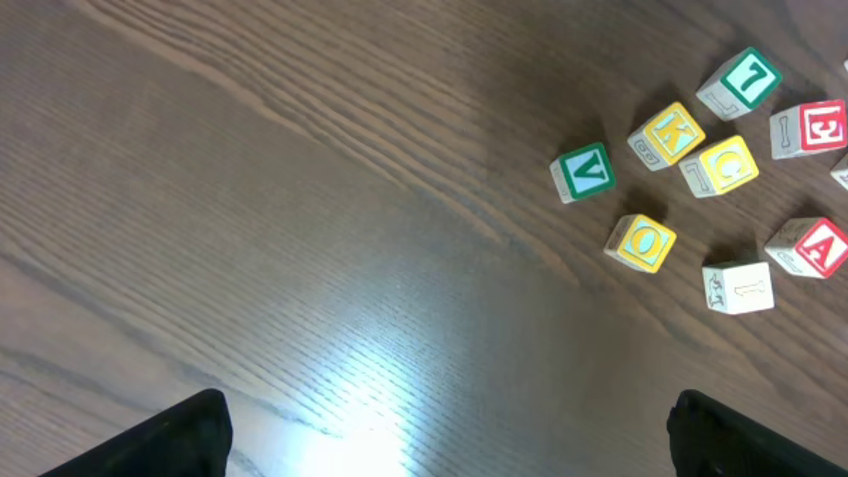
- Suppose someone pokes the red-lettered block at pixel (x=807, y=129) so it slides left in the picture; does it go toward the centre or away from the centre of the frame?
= toward the centre
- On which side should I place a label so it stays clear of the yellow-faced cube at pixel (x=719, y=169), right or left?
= left
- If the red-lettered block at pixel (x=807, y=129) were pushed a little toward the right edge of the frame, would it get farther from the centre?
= yes
